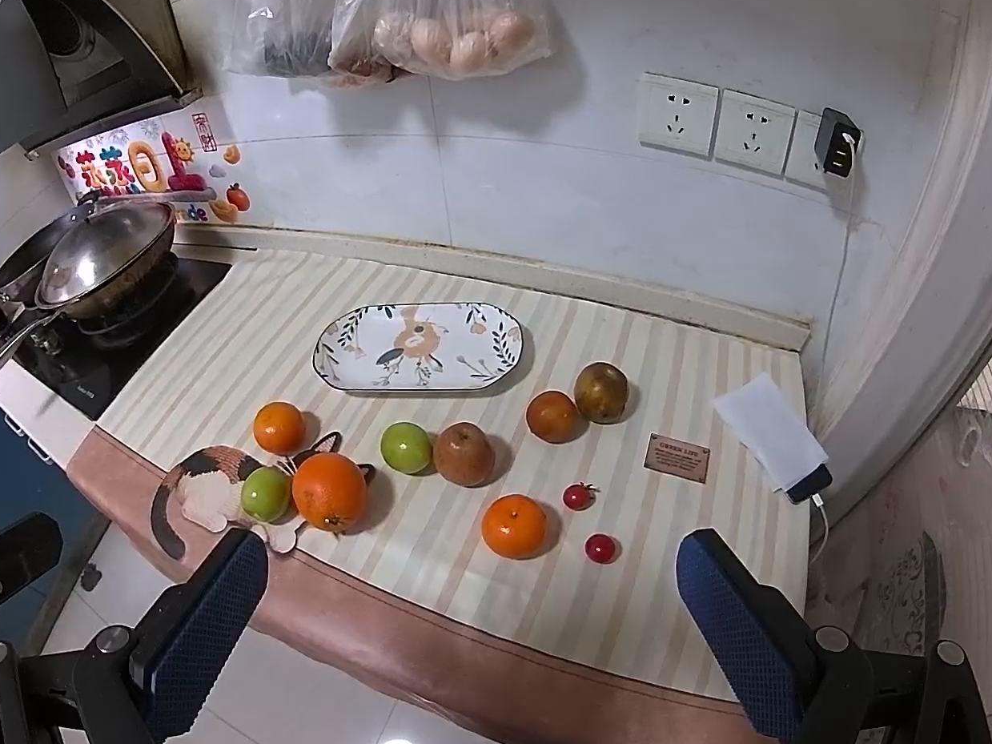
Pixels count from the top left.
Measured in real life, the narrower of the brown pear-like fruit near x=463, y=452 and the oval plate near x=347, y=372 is the brown pear-like fruit.
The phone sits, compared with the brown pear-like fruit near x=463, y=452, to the right in the photo.
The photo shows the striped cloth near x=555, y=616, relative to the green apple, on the right.
